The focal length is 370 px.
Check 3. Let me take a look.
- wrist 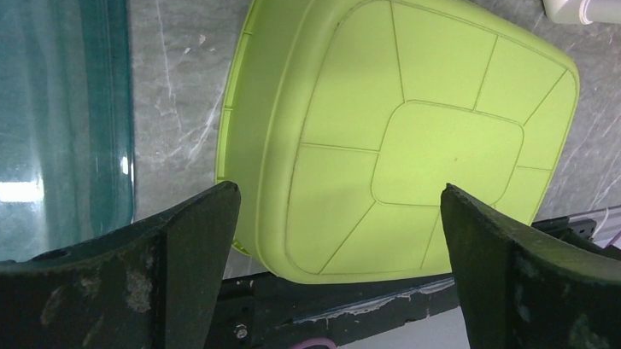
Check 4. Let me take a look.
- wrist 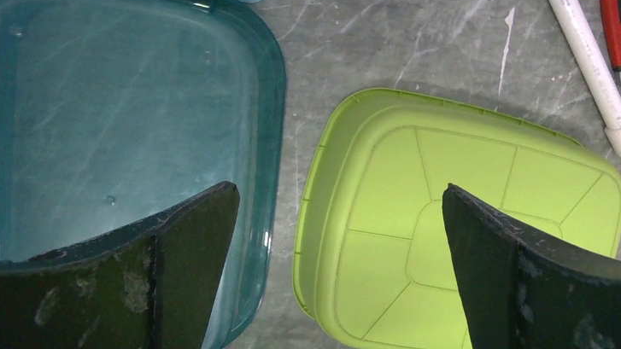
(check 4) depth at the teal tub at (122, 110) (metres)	0.352
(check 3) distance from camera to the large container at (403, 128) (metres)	0.277
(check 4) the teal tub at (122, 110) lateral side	left
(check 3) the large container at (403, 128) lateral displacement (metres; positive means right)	0.043
